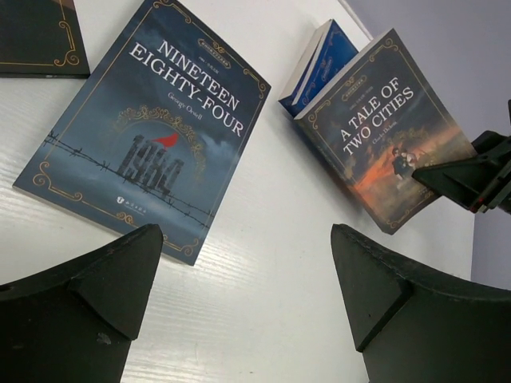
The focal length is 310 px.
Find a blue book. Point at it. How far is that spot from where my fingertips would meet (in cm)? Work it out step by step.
Where the fingertips would meet: at (245, 230), depth ≈ 14.9 cm
Blue book: at (152, 128), depth ≈ 25.9 cm
Forward = object depth - fingertip depth = 25.9 - 14.9 = 11.0 cm
Right of the fingertips ≈ -8.2 cm
Down from the fingertips ≈ -7.3 cm
Distance = sqrt(forward^2 + right^2 + down^2) = sqrt(11.0^2 + (-8.2)^2 + (-7.3)^2) = 15.5 cm
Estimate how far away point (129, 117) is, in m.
0.249
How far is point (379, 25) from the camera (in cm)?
51.8
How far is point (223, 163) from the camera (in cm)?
29.9
